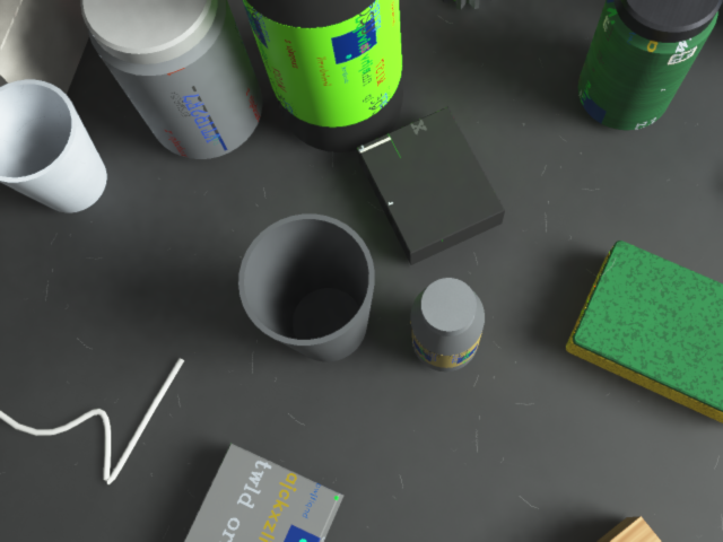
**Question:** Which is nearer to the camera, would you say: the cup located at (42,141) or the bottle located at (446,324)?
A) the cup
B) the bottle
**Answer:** B)

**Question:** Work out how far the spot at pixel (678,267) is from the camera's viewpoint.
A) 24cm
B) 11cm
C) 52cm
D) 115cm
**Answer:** C)

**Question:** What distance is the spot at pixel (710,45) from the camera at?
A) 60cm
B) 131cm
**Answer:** A)

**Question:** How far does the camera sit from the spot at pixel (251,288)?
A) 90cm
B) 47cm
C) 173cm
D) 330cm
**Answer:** B)

